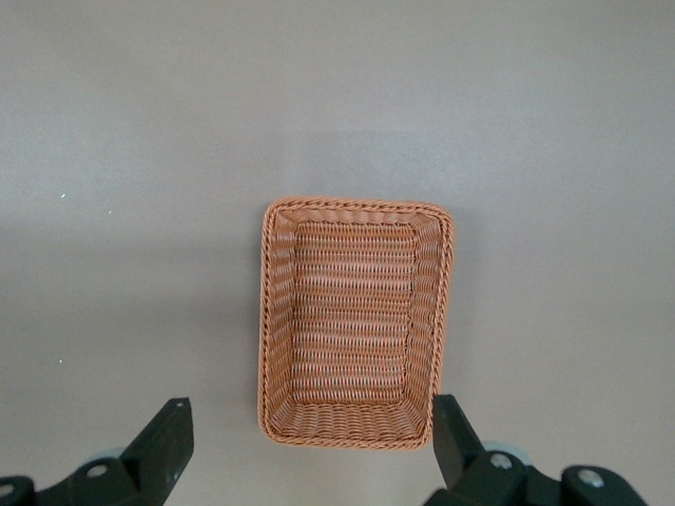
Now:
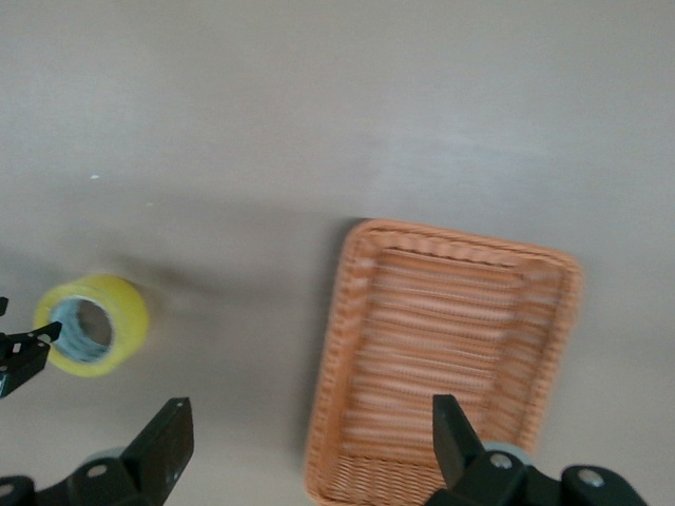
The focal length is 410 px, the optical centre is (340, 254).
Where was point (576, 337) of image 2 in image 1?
[471, 278]
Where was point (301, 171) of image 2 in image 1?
[226, 169]
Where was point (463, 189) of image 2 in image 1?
[358, 167]
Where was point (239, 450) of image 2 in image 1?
[208, 409]
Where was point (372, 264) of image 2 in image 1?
[292, 236]
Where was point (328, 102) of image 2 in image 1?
[240, 112]
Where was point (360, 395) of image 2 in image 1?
[301, 349]
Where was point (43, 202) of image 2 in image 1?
[24, 221]
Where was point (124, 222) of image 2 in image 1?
[91, 229]
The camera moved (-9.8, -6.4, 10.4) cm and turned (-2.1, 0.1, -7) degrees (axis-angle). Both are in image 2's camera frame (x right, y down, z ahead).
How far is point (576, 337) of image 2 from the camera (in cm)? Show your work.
Same point in image 1: (471, 278)
Lens distortion: small
With the camera's turn undone = (471, 278) rotated by (2.1, -0.1, 7) degrees = (467, 279)
Disparity in x = 467 - 576 = -109 px
Pixels from centre = 467 - 340 = 127 px
Depth = (focal length * move right - pixels from centre * move ahead) / disparity = (410 * (-9.8) - 127 * 10.4) / (-109) = (-4018 - 1320.8) / (-109) = -5338.8 / (-109) = 49.0 cm
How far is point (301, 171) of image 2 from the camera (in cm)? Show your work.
Same point in image 1: (226, 169)
Lens distortion: small
With the camera's turn undone = (226, 169) rotated by (2.1, -0.1, 7) degrees = (236, 140)
Disparity in x = 236 - 301 = -65 px
Pixels from centre = 236 - 340 = -104 px
Depth = (focal length * move right - pixels from centre * move ahead) / disparity = (410 * (-9.8) - (-104) * 10.4) / (-65) = (-4018 - (-1081.6)) / (-65) = -2936.4 / (-65) = 45.2 cm
